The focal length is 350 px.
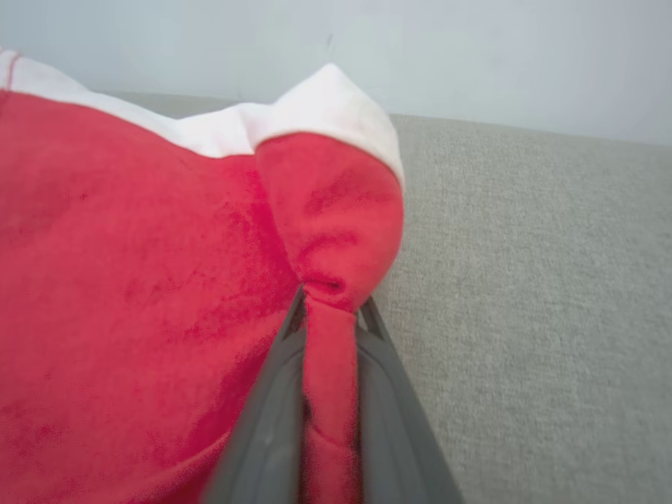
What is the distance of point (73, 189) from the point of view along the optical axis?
0.168 meters

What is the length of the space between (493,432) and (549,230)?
106 mm

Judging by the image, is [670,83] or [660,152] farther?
[670,83]

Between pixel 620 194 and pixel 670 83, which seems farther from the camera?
pixel 670 83

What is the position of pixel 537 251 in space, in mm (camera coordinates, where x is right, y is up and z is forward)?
(94, 0, 154)

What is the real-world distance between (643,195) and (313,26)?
13.07 inches

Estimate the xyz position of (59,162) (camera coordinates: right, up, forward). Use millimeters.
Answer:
(-139, 45, 174)

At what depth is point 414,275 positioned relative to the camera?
0.485 ft

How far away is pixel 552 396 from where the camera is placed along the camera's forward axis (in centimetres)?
11.0

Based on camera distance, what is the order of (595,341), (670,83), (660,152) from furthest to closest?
(670,83)
(660,152)
(595,341)

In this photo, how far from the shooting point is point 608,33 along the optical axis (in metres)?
0.309

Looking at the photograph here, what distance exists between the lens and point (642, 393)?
0.355 ft

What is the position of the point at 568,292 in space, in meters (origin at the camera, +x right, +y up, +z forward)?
(0.098, -0.017, 0.138)

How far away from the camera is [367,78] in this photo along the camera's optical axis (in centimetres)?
38.5

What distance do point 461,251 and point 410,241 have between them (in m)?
0.024

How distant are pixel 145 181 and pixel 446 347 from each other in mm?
162

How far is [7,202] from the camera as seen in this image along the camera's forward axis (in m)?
0.160

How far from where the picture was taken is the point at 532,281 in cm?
14.2

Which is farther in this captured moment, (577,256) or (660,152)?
(660,152)

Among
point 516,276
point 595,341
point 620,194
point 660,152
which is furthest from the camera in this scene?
point 660,152

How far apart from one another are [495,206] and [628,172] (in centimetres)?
9.8

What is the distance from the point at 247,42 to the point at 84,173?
288mm

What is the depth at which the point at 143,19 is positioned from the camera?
0.391 meters
